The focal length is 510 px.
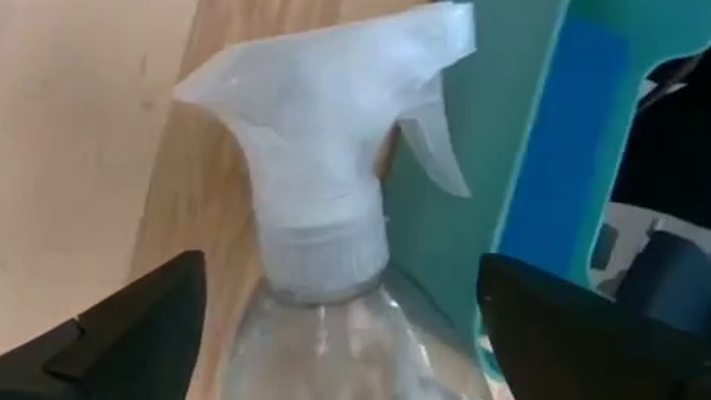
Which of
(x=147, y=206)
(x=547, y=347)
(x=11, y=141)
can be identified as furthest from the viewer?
(x=147, y=206)

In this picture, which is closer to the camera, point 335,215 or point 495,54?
point 335,215

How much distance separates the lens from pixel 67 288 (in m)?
0.133

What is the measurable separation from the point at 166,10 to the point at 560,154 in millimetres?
169

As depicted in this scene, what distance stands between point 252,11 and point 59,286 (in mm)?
95

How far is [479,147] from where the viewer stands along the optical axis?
0.497ft

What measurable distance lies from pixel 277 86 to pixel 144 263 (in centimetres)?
7.2

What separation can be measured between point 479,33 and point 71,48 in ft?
0.377

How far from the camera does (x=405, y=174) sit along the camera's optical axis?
0.180 metres

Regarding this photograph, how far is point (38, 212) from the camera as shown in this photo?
12.4 centimetres

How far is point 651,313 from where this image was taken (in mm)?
1209

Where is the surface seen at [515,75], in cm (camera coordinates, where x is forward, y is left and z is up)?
(14.5, -4.4, 3.4)

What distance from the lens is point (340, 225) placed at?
11.9 centimetres

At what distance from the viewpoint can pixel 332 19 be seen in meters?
0.167

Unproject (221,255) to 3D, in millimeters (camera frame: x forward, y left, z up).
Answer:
(161, 43, -18)

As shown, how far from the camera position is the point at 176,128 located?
14.2 cm

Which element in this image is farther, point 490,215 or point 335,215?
point 490,215

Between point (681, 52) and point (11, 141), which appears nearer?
point (11, 141)

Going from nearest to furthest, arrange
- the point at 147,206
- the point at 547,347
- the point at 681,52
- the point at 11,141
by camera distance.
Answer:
1. the point at 547,347
2. the point at 11,141
3. the point at 147,206
4. the point at 681,52

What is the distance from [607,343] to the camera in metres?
0.073

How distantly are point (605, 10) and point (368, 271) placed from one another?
16.4 cm

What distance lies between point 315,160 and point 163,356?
5.3 cm

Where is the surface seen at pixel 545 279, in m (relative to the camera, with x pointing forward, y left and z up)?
(0.094, -0.033, -0.014)
